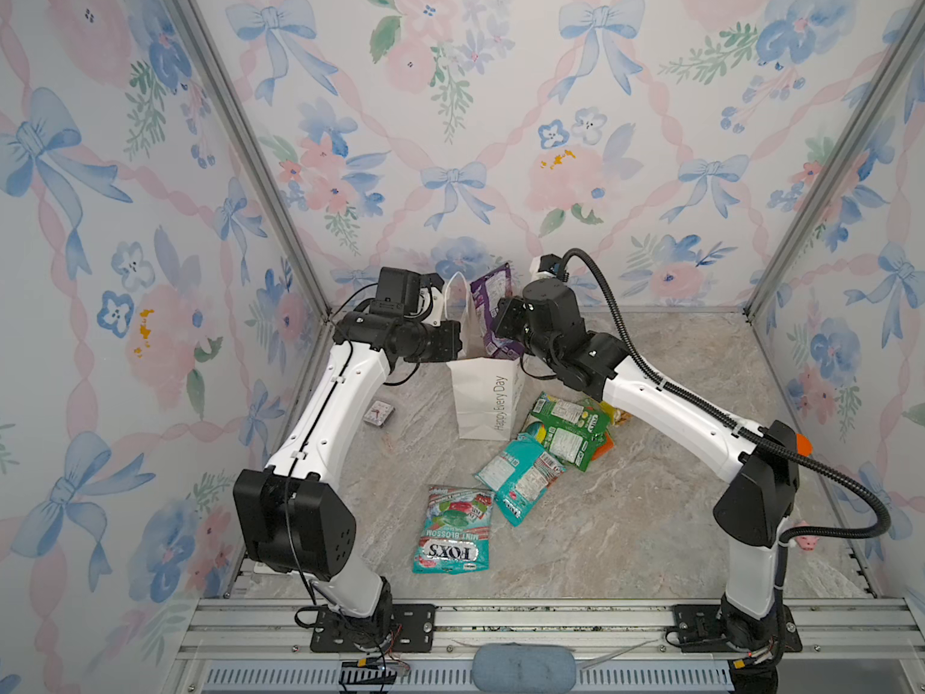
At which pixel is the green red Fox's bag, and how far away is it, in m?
(456, 536), 0.831 m
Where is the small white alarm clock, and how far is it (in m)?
(380, 412), 0.998 m
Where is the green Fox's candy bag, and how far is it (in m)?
(573, 430), 0.946 m
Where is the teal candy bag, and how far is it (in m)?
(523, 474), 0.896 m
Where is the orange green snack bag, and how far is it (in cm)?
(609, 445), 96.0 cm
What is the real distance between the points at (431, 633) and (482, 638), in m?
0.09
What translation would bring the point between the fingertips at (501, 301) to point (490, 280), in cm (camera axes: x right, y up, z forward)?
-2.2, 4.3, 3.8
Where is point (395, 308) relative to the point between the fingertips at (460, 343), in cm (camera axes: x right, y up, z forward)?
-6.6, 4.4, -20.6
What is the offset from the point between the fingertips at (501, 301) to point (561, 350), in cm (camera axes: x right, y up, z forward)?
8.6, -8.9, -18.8
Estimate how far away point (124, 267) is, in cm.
60.9
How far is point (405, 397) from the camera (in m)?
1.05
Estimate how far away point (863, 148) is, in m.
0.88
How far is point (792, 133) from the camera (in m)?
0.90
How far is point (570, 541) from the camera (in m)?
0.85
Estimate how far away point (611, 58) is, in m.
0.81
